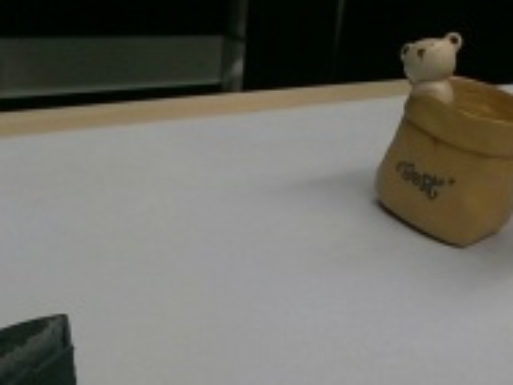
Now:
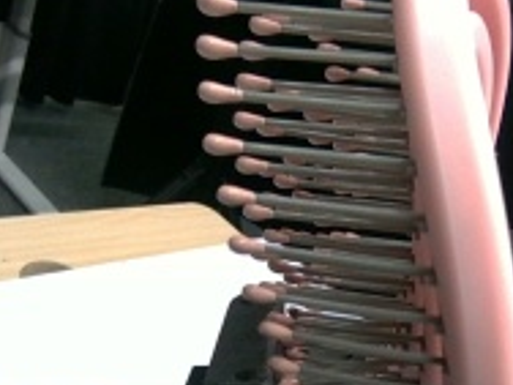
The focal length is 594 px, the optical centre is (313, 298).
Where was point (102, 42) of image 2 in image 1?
[294, 40]
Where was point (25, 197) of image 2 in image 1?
hidden
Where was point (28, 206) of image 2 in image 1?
hidden
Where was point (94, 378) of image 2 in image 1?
hidden
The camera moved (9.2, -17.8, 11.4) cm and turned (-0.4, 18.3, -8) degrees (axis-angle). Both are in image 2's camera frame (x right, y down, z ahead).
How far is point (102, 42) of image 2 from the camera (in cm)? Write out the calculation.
Match in image 1: (294, 40)
Lens distortion: small
Corrected for the turn = (294, 40) rotated by (0.4, -18.3, 8) degrees = (136, 7)
Shift in y = 7 - 42 = -35 px
Pixels from centre = 7 - 298 = -291 px
Depth = (focal length * move down - pixels from centre * move ahead) / shift = (594 * (-17.8) - (-291) * 11.4) / (-35) = (-10573.2 - (-3317.4)) / (-35) = -7255.8 / (-35) = 207.3 cm
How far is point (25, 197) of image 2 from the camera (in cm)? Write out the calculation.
Match in image 1: hidden, so can't triangulate
Depth: about 161.5 cm
